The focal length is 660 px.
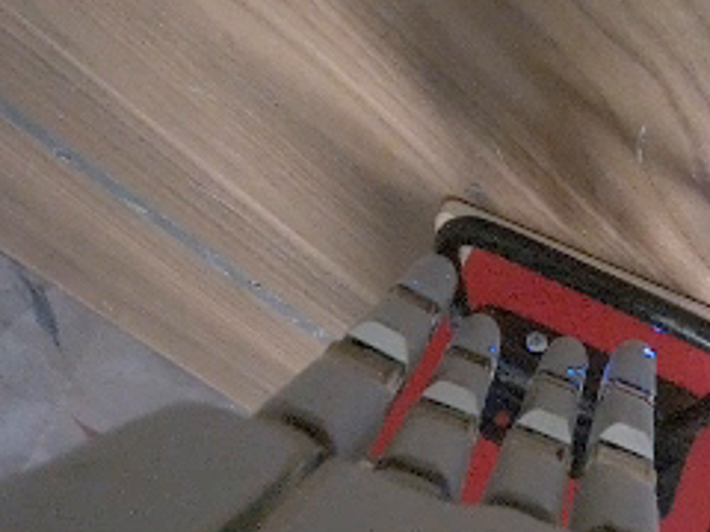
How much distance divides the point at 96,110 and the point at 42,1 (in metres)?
0.052

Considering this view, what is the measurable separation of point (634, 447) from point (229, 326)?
377 mm

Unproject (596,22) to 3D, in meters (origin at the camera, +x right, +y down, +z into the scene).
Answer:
(0.064, -0.060, 0.171)

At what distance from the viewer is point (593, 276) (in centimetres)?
21.8

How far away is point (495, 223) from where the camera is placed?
0.243 meters

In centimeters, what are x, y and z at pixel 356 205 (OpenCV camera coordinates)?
(0.4, -2.3, 29.7)

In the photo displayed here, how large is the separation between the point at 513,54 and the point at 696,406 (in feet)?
0.391

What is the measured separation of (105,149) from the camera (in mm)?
387

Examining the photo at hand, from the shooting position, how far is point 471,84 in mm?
212

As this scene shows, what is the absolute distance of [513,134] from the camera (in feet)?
0.709

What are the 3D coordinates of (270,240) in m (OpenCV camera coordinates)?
(-0.037, -0.010, 0.363)

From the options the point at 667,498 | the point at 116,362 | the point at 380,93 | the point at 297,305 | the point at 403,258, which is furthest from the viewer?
the point at 116,362

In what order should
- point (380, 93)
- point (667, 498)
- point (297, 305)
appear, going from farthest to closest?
1. point (297, 305)
2. point (380, 93)
3. point (667, 498)

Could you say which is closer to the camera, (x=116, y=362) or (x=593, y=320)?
(x=593, y=320)

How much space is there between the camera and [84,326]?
608 mm

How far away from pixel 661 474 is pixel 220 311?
33.4 cm

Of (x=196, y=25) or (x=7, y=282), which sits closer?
(x=196, y=25)

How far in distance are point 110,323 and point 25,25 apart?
0.306 m

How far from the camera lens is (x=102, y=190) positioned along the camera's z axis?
425 mm

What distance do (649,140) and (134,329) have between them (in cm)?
48.1

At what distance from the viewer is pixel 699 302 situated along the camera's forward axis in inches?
8.37

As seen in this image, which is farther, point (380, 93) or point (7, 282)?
point (7, 282)

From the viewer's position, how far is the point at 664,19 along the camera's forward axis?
0.519 feet
